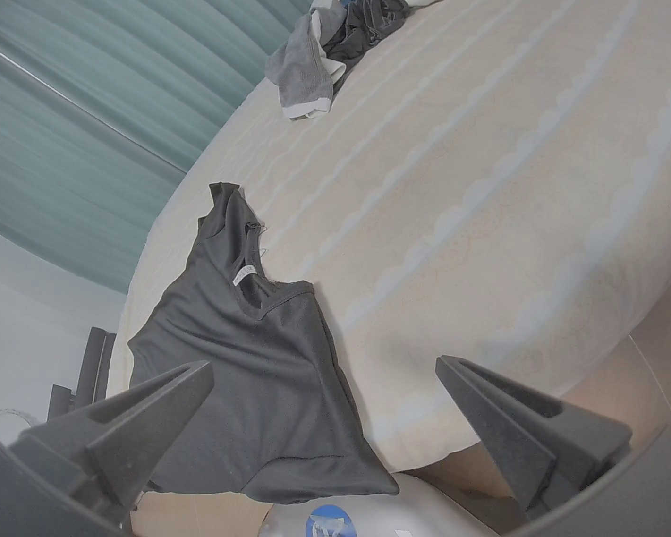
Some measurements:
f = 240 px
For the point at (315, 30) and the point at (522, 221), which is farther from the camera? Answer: the point at (315, 30)
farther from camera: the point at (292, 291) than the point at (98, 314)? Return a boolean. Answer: false
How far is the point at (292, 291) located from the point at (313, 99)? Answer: approximately 33.1 centimeters
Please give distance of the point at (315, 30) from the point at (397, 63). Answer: approximately 16.7 centimeters
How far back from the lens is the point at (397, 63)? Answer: approximately 27.1 centimeters
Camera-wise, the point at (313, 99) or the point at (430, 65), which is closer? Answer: the point at (430, 65)
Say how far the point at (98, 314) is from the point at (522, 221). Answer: approximately 297.2 centimeters
